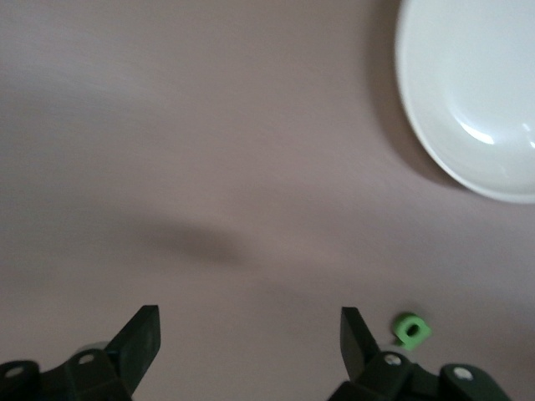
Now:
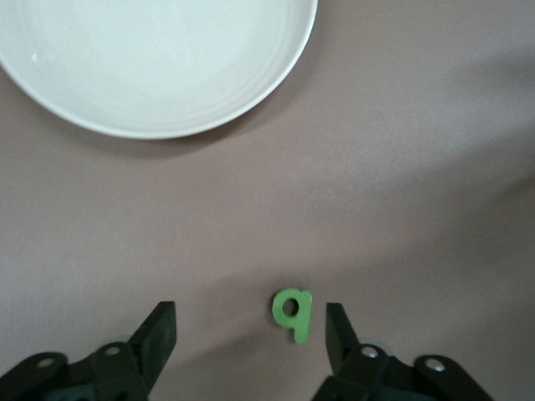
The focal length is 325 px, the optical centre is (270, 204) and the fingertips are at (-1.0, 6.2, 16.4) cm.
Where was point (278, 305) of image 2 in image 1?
[407, 324]
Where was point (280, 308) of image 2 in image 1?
[405, 328]
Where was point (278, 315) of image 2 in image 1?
[401, 332]
